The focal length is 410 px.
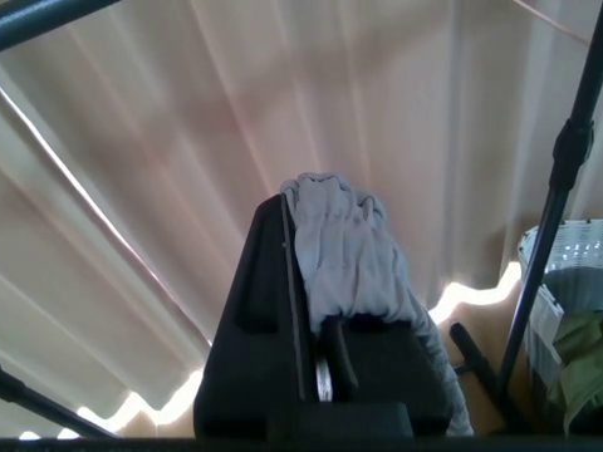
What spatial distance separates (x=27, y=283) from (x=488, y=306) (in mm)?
1161

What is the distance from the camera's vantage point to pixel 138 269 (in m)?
0.79

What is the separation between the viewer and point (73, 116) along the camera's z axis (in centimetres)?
56.9

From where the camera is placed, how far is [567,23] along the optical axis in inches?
28.35

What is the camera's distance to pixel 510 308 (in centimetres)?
120.5

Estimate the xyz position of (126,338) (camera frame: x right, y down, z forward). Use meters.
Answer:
(-0.431, 0.275, 0.984)

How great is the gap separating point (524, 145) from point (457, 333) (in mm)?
550

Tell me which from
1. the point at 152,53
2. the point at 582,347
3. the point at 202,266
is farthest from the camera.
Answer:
the point at 202,266

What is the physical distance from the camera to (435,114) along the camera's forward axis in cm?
74.8

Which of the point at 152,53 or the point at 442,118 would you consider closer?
the point at 152,53

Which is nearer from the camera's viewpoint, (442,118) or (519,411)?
(442,118)

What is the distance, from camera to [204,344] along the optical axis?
1034mm

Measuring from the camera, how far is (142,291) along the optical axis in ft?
2.73

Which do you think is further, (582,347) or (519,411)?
(519,411)

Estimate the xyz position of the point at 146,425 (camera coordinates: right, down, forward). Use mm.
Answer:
(-467, 599, 1208)

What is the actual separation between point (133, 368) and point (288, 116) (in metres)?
0.79

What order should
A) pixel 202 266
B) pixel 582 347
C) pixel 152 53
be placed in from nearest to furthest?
pixel 152 53, pixel 582 347, pixel 202 266

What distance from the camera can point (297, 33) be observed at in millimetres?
573

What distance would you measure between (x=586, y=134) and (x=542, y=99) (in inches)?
15.91

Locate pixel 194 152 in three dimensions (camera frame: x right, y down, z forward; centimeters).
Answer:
(-17.2, -11.9, 64.8)

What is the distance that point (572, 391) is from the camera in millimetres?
658

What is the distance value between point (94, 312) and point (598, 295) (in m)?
1.10

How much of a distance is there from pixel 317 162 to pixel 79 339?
0.66m
